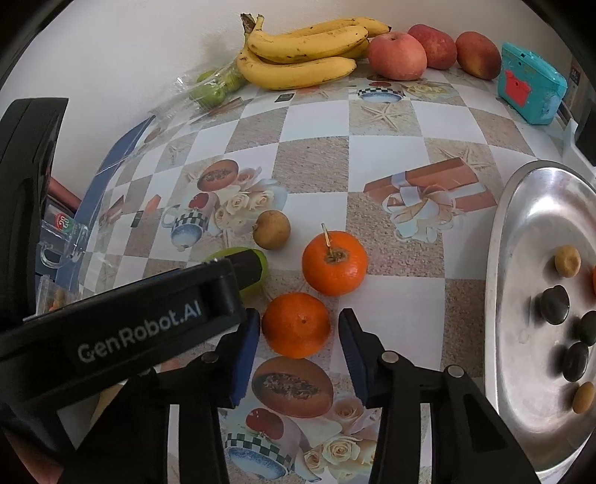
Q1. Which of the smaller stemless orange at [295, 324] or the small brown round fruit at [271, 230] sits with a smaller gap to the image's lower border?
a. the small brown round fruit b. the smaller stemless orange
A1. b

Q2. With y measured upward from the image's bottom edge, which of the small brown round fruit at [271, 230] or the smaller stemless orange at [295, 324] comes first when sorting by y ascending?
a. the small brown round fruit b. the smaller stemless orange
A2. b

